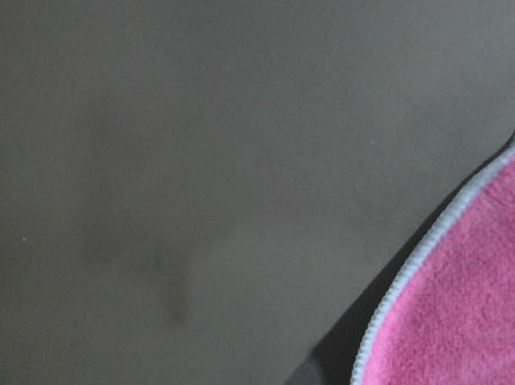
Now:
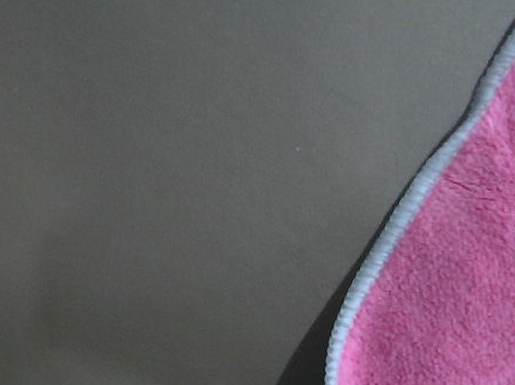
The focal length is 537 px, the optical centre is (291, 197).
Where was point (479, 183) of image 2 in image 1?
[512, 200]
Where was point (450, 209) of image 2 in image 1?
[485, 218]
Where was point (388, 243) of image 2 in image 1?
[433, 239]
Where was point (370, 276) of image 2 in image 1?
[415, 265]
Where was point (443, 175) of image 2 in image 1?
[484, 190]
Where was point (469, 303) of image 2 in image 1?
[489, 295]
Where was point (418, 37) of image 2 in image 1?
[478, 76]
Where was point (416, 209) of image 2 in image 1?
[458, 215]
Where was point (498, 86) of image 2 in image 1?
out of view
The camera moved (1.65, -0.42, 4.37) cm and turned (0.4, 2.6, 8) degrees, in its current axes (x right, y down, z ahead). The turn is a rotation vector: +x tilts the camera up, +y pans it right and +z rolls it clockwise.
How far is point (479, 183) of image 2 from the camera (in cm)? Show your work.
Match in image 1: (512, 200)
Lens distortion: small
Corrected for the turn = (512, 200) rotated by (-0.4, -2.6, -8) degrees = (483, 175)
Shift in y = 175 - 183 = -8 px, too small to triangulate
Depth by eye ~ 17.2 cm
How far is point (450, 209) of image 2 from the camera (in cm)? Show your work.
Match in image 1: (485, 218)
Lens distortion: small
Corrected for the turn = (485, 218) rotated by (-0.4, -2.6, -8) degrees = (459, 196)
Shift in y = 196 - 209 = -13 px
Pixels from centre = 196 - 197 = -1 px
Depth = (focal length * move down - pixels from centre * move ahead) / shift = (537 * (-0.42) - (-1) * 4.37) / (-13) = (-225.54 - (-4.37)) / (-13) = -221.17 / (-13) = 17.0 cm
